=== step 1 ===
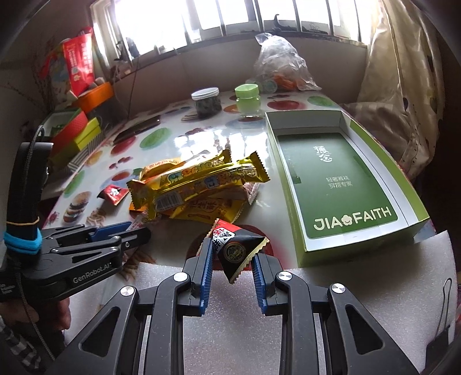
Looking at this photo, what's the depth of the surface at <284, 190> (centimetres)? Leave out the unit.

18.7

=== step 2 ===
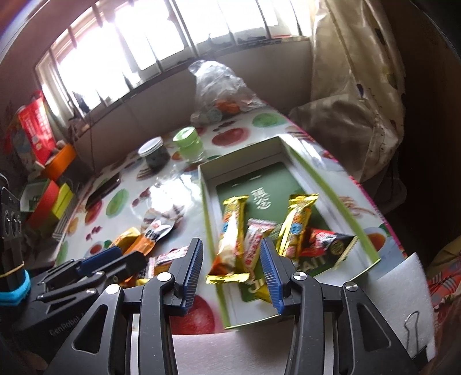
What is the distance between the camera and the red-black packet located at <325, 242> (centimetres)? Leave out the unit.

14.7

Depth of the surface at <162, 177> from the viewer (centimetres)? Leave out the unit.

38.0

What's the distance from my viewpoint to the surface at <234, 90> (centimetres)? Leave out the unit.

41.2

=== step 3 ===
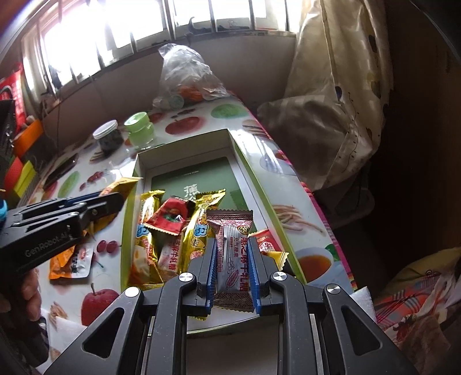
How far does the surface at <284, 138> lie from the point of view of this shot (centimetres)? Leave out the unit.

53.8

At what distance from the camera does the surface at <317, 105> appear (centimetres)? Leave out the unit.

43.7

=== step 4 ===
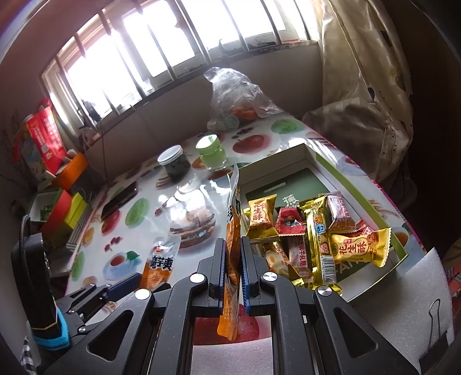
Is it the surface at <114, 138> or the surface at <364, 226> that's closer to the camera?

surface at <364, 226>

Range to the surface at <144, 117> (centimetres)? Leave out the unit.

57.6

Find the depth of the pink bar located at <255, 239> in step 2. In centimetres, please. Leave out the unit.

18.4

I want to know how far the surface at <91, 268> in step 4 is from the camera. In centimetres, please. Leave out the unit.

31.0

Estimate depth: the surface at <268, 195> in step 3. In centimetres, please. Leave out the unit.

20.8

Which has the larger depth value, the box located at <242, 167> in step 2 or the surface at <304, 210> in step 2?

box located at <242, 167> in step 2

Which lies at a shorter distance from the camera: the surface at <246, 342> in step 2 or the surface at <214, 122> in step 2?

surface at <246, 342> in step 2

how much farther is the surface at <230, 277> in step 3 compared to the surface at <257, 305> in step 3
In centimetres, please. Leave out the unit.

3.2

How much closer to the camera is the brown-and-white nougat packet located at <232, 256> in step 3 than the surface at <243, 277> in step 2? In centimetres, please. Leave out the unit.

3.3

